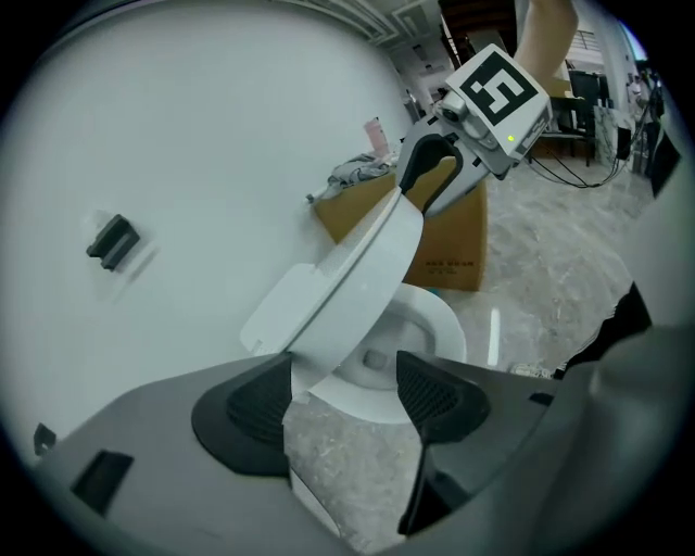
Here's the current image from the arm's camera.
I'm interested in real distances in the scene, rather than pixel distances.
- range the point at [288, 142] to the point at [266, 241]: 22.8 inches
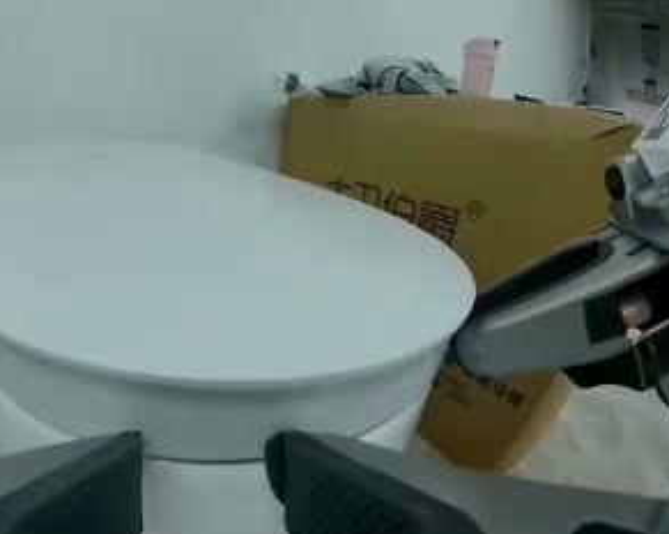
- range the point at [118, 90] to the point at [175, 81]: 5.6 inches
